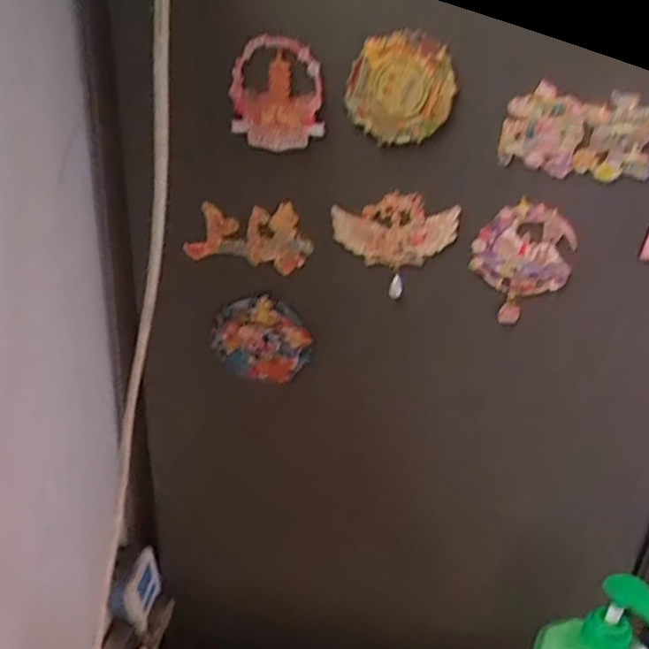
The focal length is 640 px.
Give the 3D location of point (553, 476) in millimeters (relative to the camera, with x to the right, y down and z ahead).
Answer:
(269, 179, 757)

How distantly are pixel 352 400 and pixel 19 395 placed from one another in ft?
1.18

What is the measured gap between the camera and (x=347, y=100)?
467 mm

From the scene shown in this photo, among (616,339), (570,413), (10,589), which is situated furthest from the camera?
(570,413)

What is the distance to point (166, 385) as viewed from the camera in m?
0.76

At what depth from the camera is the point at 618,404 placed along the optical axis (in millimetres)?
668

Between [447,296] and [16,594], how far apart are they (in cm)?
41.6

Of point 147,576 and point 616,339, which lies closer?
point 616,339

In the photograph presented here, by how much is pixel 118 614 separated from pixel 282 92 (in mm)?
581

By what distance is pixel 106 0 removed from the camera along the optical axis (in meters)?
0.46

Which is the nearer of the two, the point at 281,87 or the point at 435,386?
the point at 281,87

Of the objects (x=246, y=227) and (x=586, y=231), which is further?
(x=246, y=227)

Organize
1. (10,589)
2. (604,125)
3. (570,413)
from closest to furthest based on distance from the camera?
(604,125), (10,589), (570,413)

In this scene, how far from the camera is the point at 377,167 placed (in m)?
0.49

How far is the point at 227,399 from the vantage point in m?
0.76

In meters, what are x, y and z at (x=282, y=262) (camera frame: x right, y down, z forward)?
(-0.035, -0.052, 0.538)

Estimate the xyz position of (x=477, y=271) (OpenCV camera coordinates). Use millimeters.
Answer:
(122, -42, 514)

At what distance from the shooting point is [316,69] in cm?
44.1

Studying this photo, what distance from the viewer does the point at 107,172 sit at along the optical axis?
1.755ft

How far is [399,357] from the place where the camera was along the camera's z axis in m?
0.66

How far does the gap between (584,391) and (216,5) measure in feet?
1.62

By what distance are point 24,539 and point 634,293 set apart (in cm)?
51.8

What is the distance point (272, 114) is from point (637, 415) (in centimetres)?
49.1
